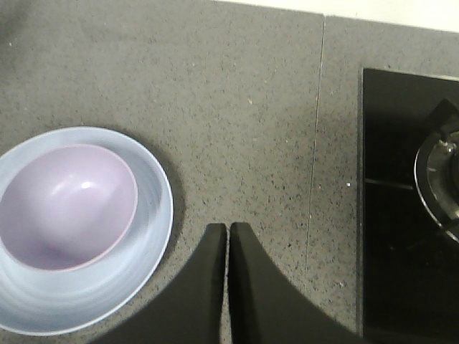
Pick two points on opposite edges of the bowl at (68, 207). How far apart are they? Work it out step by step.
Physical size: about 13.0 cm
Edges: (68, 145), (68, 269)
Size in the image = 269 - 145 = 124 px
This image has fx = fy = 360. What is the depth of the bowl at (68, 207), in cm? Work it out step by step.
Depth = focal length * physical size / size in the image = 360 * 13.0 / 124 = 37.7 cm
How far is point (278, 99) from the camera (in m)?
0.490
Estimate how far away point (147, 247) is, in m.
0.370
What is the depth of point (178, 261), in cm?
37.7
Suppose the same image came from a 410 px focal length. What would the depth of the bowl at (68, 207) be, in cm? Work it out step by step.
Depth = focal length * physical size / size in the image = 410 * 13.0 / 124 = 43.0 cm
